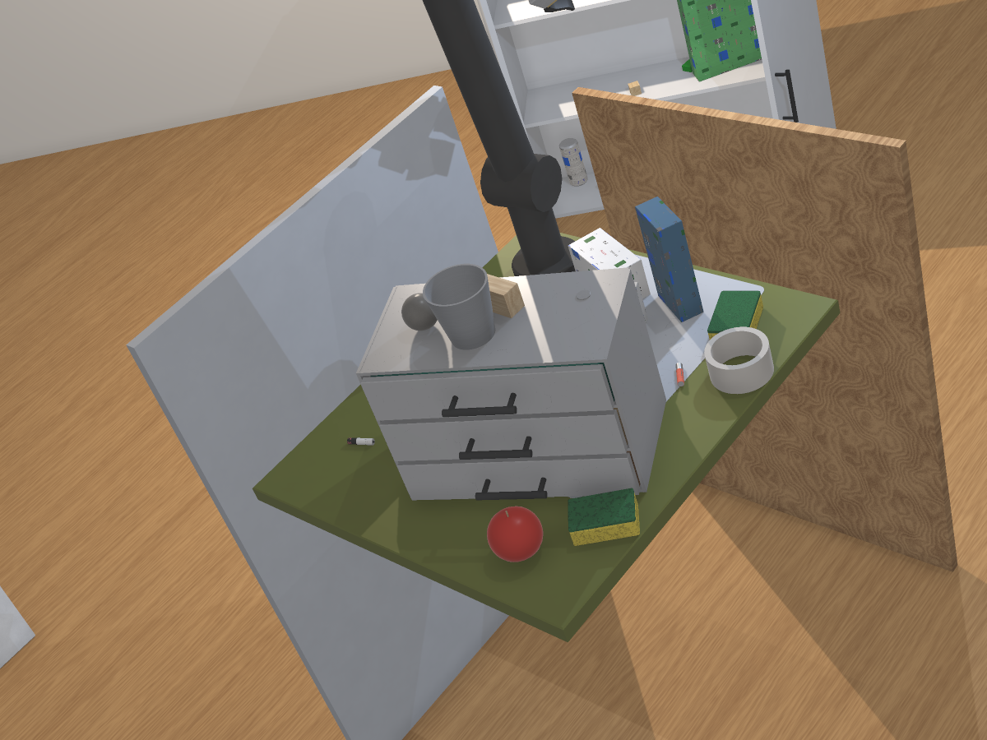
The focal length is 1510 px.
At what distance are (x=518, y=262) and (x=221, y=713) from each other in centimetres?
124.9

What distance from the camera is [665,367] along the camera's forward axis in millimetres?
2289

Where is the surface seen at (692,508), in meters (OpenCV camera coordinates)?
(0.427, 0.297, 3.228)

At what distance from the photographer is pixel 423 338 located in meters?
2.092

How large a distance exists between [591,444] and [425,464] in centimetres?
25.6

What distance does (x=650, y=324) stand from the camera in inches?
93.61

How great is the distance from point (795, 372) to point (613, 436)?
898 mm

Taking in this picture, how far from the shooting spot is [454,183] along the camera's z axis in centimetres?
268.8

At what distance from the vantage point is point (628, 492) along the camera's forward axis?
206.0 centimetres

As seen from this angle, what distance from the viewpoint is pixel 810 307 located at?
2303mm

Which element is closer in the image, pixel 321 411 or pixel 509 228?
pixel 321 411

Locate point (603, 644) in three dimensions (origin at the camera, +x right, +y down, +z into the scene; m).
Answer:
(0.220, 0.549, 3.014)

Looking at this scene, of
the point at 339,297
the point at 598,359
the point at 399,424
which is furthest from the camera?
the point at 339,297

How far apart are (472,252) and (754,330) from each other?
71.1 cm

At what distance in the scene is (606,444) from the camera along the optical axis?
2037mm

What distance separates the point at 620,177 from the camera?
2.777 meters

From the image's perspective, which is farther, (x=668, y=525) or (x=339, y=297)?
(x=668, y=525)
